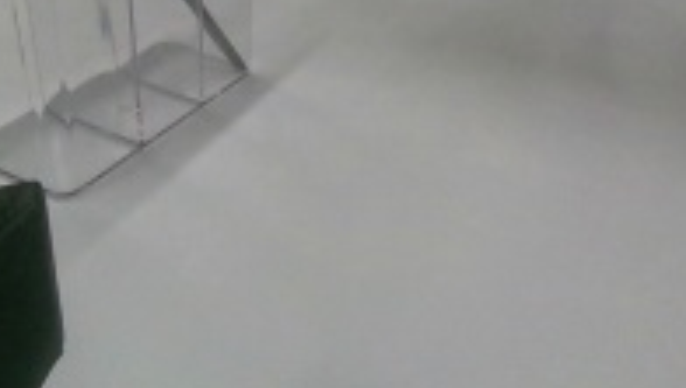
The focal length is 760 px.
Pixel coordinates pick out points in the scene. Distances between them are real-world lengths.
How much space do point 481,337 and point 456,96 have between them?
0.156 metres

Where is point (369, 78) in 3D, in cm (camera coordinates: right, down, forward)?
(1.3, -5.8, 37.6)

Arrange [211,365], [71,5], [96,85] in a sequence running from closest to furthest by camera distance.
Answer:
1. [211,365]
2. [71,5]
3. [96,85]

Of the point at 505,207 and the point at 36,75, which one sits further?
the point at 505,207

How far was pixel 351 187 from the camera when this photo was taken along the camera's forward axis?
0.997 feet

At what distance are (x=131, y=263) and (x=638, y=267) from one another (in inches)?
7.08

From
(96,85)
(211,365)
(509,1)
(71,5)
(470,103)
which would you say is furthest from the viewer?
(509,1)

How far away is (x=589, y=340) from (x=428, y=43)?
213 mm

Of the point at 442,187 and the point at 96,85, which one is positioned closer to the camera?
the point at 96,85

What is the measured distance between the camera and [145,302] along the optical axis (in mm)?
246

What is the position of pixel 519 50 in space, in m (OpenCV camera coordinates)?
(0.097, -0.079, 0.414)

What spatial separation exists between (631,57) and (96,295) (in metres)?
0.311

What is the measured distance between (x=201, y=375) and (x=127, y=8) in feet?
0.441

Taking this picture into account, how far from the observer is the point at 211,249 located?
268 millimetres

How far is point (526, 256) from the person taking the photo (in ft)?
0.906

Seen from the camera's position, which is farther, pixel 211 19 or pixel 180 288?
pixel 211 19

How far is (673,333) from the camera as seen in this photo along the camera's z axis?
9.87 inches

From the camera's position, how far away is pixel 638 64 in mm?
410

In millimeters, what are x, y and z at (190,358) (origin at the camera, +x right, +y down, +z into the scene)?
(-45, 49, 229)

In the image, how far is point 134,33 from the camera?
27.4 centimetres

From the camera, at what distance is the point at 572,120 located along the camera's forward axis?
0.358 m

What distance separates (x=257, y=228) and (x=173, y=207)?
34 millimetres

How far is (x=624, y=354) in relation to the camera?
0.242 m
